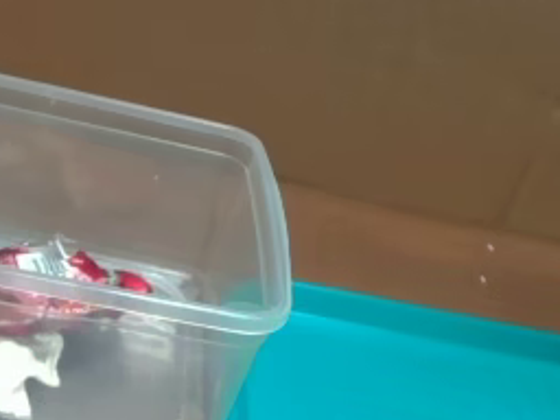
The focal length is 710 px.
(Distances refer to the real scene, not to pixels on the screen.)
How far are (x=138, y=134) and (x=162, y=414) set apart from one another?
0.556ft

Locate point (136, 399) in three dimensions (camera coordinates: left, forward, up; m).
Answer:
(0.058, 0.279, -0.076)

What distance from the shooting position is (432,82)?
61.1 cm

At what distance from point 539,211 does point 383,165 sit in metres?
0.152

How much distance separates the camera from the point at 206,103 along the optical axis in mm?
606

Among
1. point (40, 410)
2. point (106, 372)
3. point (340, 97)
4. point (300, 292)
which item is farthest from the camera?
point (340, 97)

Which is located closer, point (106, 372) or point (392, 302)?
point (106, 372)

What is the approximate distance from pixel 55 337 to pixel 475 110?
461mm

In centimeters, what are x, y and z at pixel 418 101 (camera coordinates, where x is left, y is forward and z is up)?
(-11.3, 61.8, 9.0)

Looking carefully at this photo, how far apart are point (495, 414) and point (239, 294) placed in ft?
0.613

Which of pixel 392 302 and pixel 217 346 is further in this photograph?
pixel 392 302

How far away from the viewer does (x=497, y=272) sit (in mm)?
601

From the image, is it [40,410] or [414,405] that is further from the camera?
[414,405]

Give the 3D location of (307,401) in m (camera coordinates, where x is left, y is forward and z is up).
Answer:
(-0.014, 0.382, -0.103)

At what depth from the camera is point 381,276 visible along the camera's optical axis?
0.535 meters

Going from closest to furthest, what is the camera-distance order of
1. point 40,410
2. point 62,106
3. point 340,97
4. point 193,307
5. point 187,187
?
point 193,307 → point 40,410 → point 62,106 → point 187,187 → point 340,97

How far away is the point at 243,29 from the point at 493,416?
0.343m

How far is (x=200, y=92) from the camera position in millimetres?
602

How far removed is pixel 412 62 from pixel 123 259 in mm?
304

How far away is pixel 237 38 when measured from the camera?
1.912 feet

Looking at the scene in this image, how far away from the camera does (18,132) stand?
388 mm

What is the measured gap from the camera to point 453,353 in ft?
1.530

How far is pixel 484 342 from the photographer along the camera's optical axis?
48.0 cm
